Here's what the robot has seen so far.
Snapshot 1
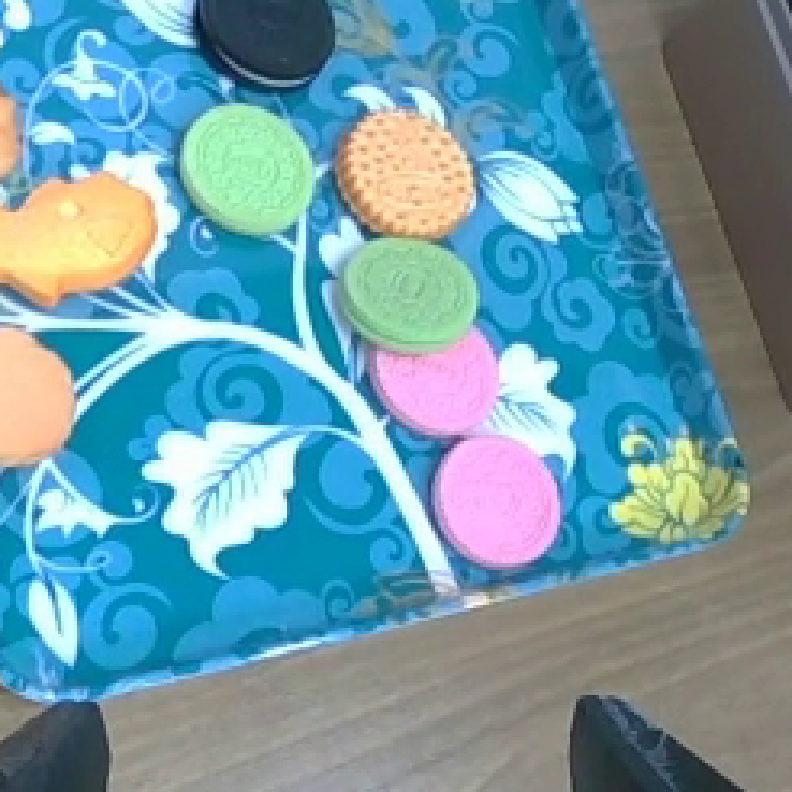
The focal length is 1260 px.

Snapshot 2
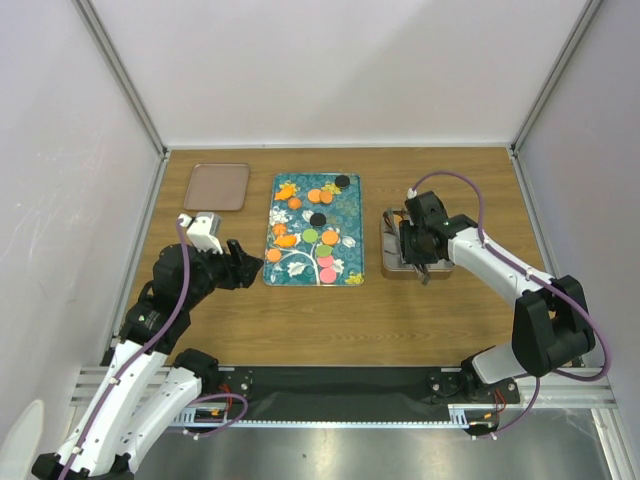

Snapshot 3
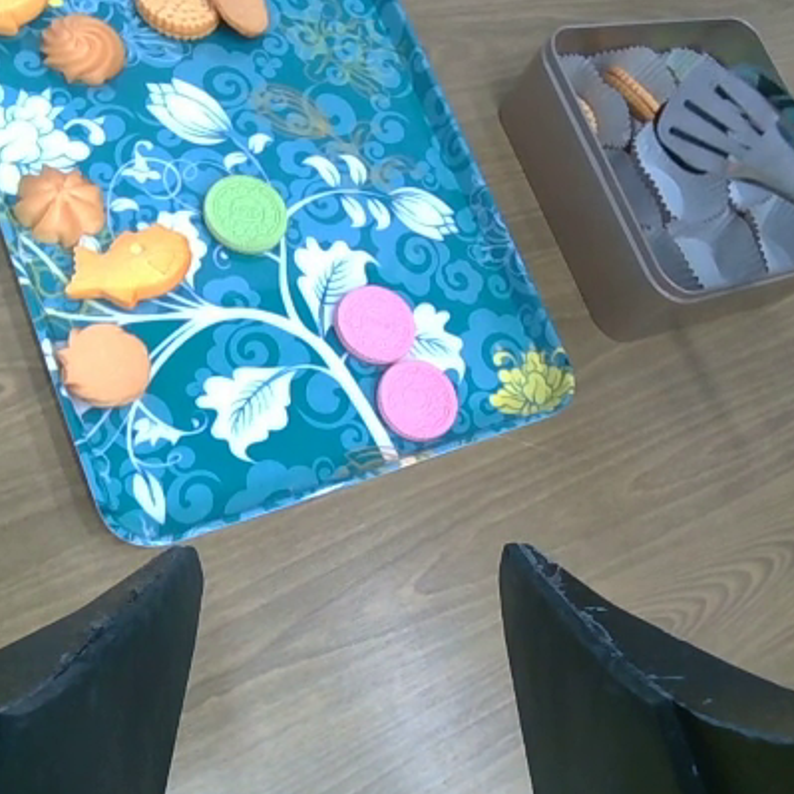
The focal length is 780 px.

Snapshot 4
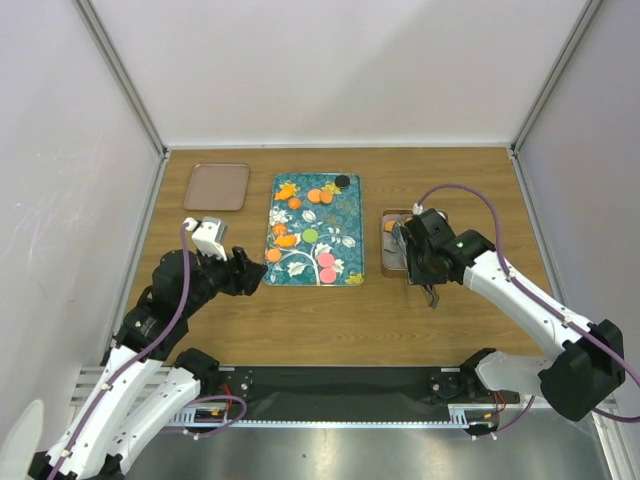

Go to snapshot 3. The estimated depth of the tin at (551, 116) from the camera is 17.9 in.
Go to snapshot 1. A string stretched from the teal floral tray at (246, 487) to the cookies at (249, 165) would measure 4.2 in.
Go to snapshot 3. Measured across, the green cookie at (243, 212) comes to 1.7 in.
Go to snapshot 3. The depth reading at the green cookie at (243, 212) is 15.8 in.
